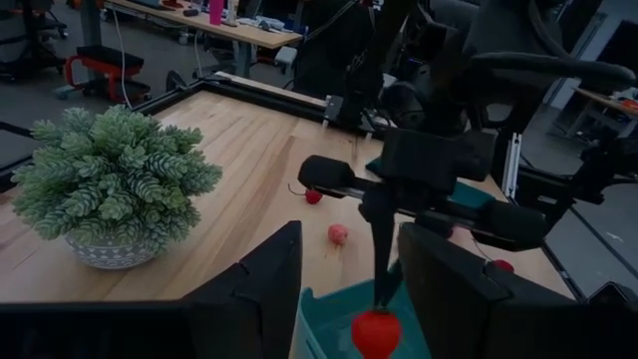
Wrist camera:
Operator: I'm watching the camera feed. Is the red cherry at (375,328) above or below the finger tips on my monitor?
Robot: Below.
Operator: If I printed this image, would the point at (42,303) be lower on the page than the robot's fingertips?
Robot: Yes.
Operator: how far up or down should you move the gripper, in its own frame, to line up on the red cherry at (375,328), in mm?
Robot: Down by 118 mm.
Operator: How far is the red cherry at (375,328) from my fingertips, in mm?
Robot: 146 mm.
